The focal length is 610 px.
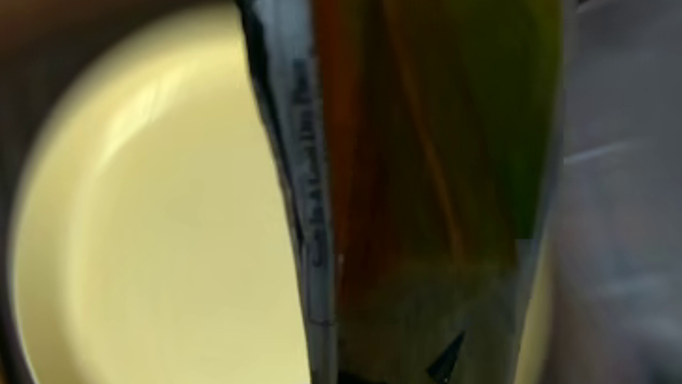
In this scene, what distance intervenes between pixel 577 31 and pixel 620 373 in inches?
4.78

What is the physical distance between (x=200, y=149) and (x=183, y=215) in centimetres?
2.8

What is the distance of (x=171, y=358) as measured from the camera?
9.76 inches

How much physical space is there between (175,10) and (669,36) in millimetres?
182

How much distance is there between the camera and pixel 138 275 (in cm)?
24.9

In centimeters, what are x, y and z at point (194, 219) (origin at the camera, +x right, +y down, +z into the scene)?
(-5.9, 1.1, 24.4)

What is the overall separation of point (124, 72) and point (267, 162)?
73 millimetres

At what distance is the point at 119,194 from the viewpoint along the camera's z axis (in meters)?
0.25

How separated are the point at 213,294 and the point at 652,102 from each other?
0.18 meters

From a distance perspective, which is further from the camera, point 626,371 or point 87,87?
point 87,87

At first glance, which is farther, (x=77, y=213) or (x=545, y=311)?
(x=77, y=213)

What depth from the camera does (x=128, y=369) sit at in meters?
0.25

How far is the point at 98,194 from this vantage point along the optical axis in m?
0.25

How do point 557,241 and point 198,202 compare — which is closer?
point 557,241

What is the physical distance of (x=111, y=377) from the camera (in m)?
0.25

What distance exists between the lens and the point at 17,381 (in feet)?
0.86

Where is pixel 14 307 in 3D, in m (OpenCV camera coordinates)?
(-0.133, 0.047, 0.240)

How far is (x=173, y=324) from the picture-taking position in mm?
247

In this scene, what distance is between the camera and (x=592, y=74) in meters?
0.22

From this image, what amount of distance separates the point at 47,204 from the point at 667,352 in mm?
238

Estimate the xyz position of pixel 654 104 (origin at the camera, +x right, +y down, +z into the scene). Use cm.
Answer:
(10.7, -3.0, 21.3)
